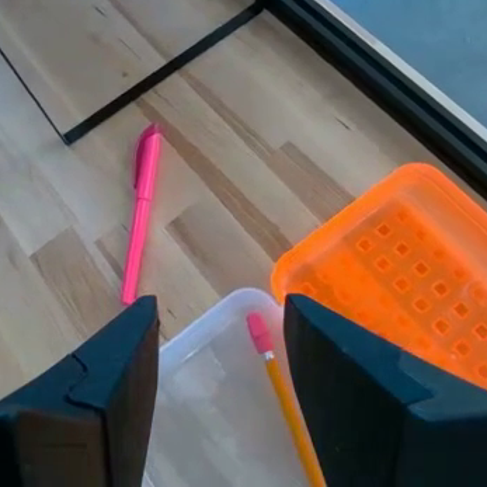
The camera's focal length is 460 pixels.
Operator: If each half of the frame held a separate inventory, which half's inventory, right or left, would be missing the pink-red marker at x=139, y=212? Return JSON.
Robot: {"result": "right"}
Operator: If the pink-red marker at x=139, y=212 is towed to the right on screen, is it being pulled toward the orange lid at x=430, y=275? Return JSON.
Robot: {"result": "yes"}
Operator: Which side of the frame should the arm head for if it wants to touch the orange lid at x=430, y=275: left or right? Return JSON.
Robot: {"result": "right"}
